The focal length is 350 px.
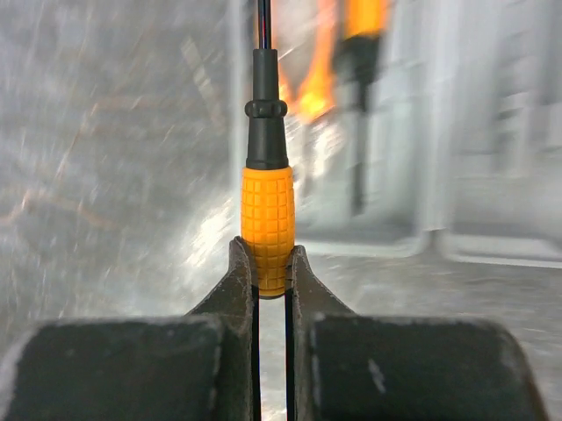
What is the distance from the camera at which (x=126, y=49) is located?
0.803ft

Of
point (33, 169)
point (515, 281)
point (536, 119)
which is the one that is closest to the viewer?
point (536, 119)

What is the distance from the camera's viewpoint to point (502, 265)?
0.721ft

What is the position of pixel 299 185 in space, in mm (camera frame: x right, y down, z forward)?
(13, -17, 223)

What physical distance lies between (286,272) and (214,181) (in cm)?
14.8

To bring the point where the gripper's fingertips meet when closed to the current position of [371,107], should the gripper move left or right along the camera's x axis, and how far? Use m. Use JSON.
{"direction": "right", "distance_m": 0.057}

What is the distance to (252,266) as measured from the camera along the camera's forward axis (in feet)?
0.387

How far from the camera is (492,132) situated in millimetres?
203

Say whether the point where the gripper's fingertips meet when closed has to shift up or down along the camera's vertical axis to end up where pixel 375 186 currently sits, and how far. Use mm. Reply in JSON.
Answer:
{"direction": "up", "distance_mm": 33}

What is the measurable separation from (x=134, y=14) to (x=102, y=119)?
78 millimetres

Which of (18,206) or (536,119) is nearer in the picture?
(536,119)

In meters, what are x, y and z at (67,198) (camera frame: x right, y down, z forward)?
(-0.169, -0.010, 0.271)

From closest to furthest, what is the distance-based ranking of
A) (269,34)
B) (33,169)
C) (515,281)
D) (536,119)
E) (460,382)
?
(460,382) < (269,34) < (536,119) < (515,281) < (33,169)

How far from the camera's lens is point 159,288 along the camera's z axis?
26.9cm

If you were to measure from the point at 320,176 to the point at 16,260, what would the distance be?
0.871 ft

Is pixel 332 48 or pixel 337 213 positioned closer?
pixel 332 48

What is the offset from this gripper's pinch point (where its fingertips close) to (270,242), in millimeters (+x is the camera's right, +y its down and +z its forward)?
(-1, -6, -20)

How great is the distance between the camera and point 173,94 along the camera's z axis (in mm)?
244

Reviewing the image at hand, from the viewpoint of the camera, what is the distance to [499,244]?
0.214 meters

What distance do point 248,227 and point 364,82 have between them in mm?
127

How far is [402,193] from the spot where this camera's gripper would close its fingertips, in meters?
0.106

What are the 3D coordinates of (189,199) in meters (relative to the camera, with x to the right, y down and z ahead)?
(-0.067, -0.009, 0.254)

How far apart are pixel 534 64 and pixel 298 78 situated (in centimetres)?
13.5

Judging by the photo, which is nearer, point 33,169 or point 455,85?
point 455,85

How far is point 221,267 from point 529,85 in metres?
0.228

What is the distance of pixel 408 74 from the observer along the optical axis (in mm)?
199

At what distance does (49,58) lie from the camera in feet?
0.838
